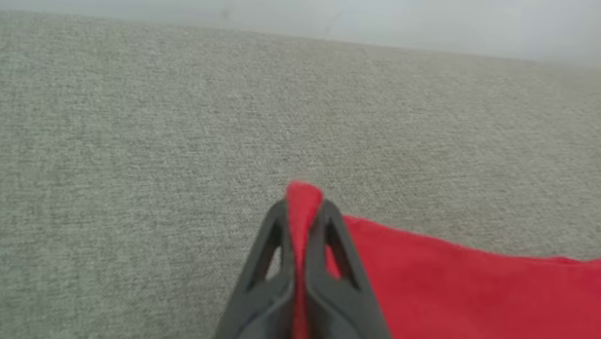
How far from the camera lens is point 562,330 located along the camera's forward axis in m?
0.172

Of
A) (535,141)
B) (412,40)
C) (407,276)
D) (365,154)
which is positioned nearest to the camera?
(407,276)

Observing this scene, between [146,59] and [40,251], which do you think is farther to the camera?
[146,59]

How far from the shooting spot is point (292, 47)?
0.291 meters

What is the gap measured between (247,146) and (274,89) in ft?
0.168

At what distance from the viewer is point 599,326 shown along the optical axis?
178mm

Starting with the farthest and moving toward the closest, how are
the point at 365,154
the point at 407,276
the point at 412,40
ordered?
1. the point at 412,40
2. the point at 365,154
3. the point at 407,276

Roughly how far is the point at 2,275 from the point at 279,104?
13.5 cm

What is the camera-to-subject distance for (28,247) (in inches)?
5.41

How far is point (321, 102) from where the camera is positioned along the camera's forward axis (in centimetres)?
24.2

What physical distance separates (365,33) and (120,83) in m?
0.328

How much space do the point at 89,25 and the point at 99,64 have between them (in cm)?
3.9

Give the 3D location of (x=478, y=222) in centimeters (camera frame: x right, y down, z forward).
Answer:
(7.3, 2.2, 20.7)

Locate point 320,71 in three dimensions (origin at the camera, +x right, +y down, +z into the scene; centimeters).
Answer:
(1.1, -5.3, 27.0)

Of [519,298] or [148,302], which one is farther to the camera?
[519,298]

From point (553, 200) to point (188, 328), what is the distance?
0.182m

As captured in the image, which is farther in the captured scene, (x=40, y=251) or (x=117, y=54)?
(x=117, y=54)

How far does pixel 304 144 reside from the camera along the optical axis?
21.0cm

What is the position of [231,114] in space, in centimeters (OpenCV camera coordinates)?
(-2.9, -2.3, 21.1)

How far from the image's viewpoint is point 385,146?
0.746 ft

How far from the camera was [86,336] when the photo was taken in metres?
0.125

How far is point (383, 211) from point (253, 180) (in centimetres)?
5.1

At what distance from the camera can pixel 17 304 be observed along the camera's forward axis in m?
0.125
